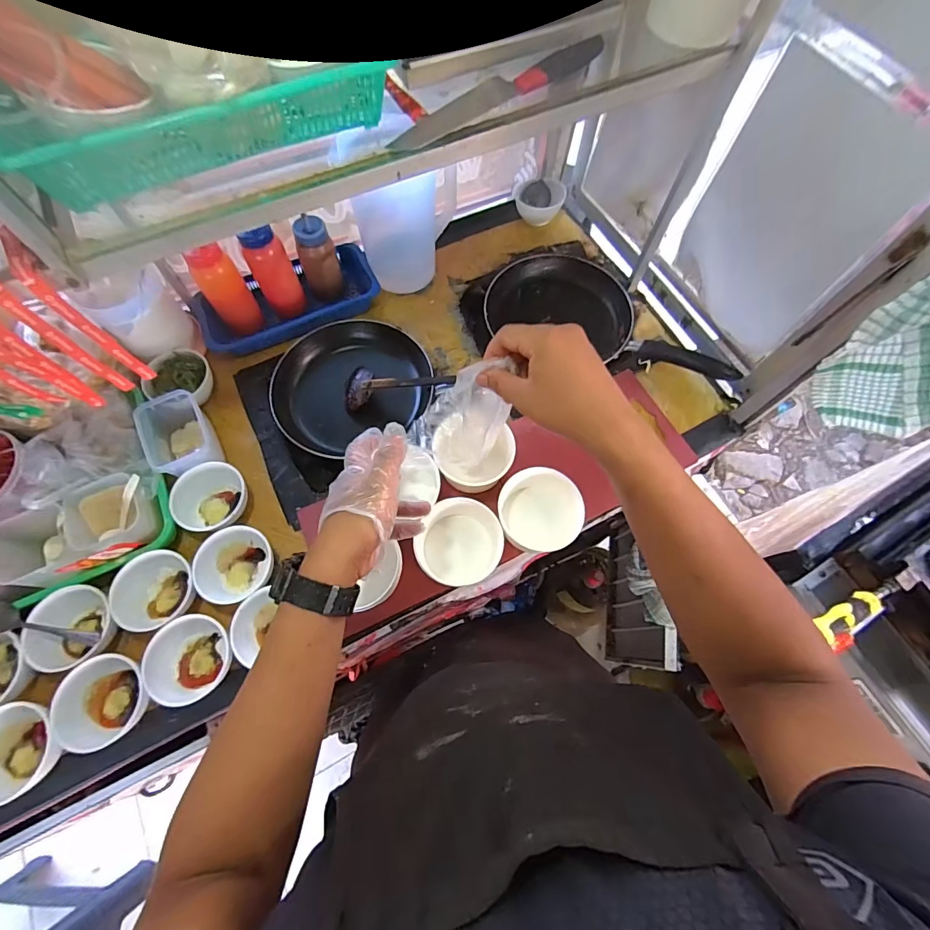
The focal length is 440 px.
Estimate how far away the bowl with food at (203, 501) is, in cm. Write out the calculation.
Edge pixels: (169, 497), (248, 497)
Real span across the view ≈ 10.5 cm
Span in the image = 248 − 169 = 79 px
Distance = focal length × real span ÷ span in the image = 440 × 10.5 ÷ 79 = 58.5 cm
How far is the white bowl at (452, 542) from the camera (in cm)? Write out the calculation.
Edge pixels: (412, 542), (504, 542)
Real span across the view ≈ 11.8 cm
Span in the image = 504 − 412 = 92 px
Distance = focal length × real span ÷ span in the image = 440 × 11.8 ÷ 92 = 56.4 cm
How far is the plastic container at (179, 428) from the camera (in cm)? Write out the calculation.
Edge pixels: (152, 398), (179, 477)
Real span across the view ≈ 11.5 cm
Span in the image = √((179 − 152)² + (477 − 398)²) = 83 px
Distance = focal length × real span ÷ span in the image = 440 × 11.5 ÷ 83 = 61.0 cm
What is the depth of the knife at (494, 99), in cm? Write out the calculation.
Edge pixels: (389, 144), (605, 43)
Real span across the view ≈ 22.3 cm
Span in the image = √((605 − 389)² + (144 − 43)²) = 238 px
Distance = focal length × real span ÷ span in the image = 440 × 22.3 ÷ 238 = 41.2 cm
